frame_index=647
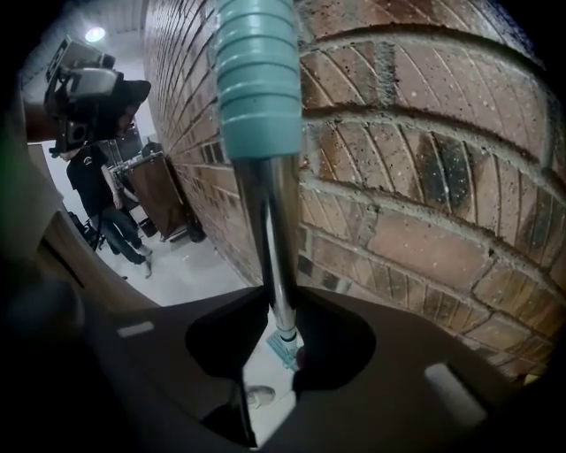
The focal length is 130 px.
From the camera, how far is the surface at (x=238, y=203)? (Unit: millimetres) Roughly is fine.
297
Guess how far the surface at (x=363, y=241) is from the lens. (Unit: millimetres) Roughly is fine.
123
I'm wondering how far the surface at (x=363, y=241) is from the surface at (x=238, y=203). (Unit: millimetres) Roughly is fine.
262
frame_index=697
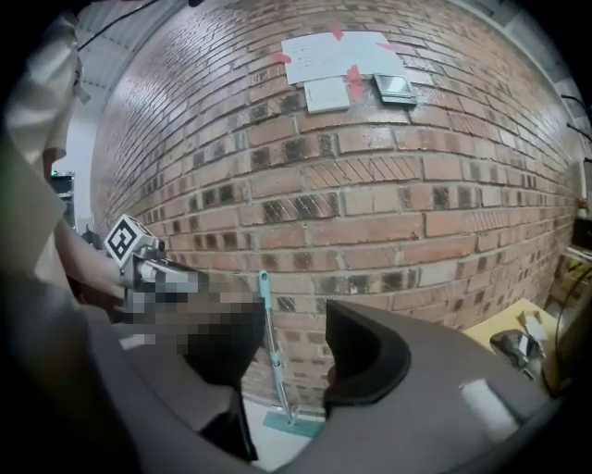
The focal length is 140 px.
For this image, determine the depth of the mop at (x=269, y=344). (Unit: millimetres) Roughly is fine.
388
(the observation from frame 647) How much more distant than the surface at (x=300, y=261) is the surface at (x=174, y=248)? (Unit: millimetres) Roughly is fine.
1114
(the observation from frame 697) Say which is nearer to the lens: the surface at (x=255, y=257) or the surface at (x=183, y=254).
surface at (x=255, y=257)
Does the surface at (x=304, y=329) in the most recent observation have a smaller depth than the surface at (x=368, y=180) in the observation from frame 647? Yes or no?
No
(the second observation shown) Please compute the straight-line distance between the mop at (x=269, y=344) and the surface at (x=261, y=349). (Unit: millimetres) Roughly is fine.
51
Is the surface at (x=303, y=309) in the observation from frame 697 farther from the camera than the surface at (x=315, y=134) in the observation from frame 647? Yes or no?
Yes
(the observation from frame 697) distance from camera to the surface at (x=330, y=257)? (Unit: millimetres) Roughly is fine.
295
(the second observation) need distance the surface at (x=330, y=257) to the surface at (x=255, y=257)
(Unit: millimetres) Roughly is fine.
184
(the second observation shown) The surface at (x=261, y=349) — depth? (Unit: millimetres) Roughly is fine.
401
